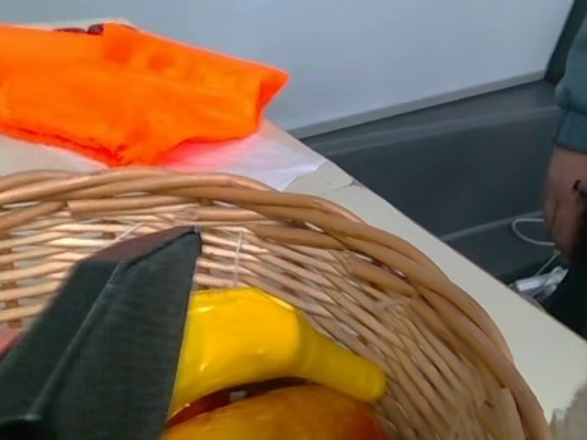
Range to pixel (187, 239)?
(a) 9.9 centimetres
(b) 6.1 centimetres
a
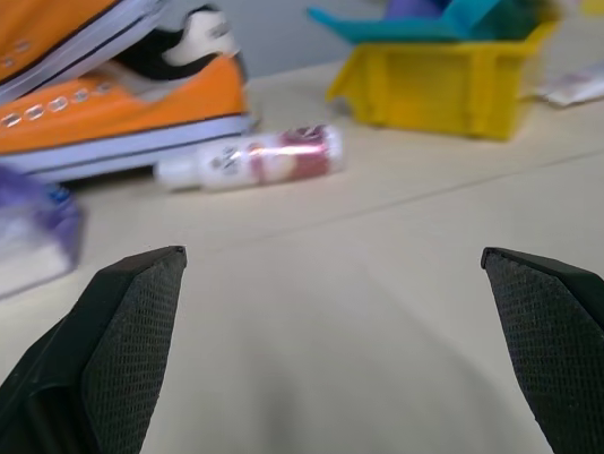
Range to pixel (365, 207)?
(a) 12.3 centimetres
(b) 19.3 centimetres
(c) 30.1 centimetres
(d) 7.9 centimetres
c
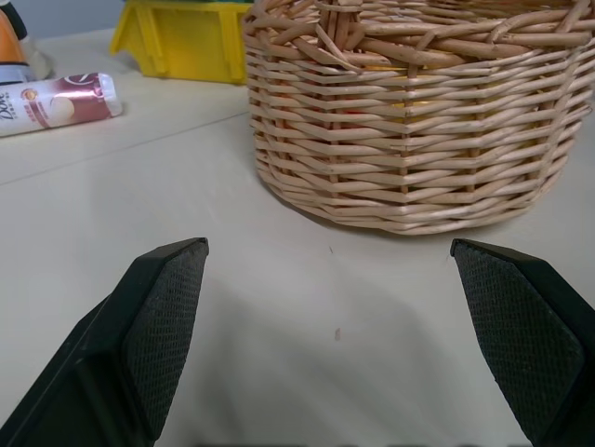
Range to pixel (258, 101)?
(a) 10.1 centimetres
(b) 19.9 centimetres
b
